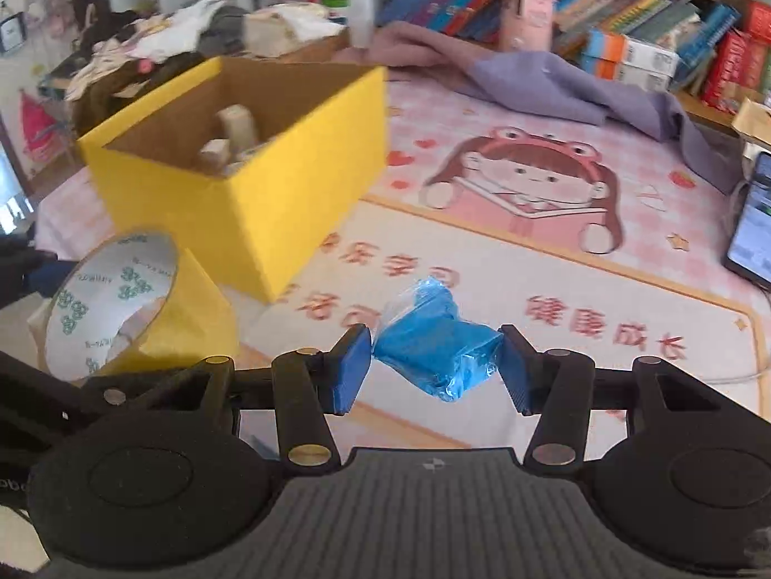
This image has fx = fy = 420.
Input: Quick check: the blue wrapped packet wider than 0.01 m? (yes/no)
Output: yes
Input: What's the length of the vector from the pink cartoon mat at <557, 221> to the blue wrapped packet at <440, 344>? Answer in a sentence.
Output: The 3D distance between the pink cartoon mat and the blue wrapped packet comes to 0.290 m.
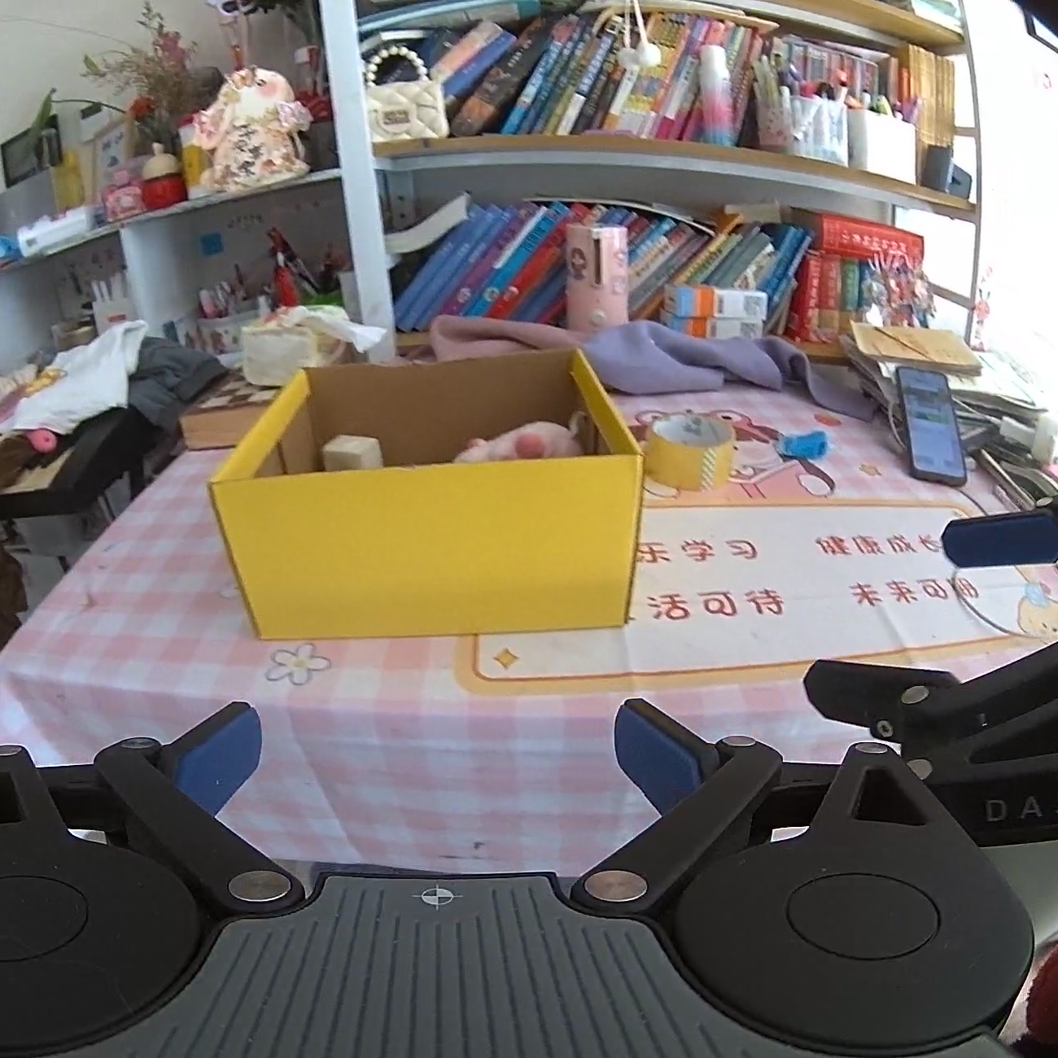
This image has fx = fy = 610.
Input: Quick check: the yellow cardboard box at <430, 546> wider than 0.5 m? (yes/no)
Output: no
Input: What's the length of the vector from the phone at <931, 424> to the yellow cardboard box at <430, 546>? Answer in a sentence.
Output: The 3D distance between the phone and the yellow cardboard box at <430, 546> comes to 0.598 m.
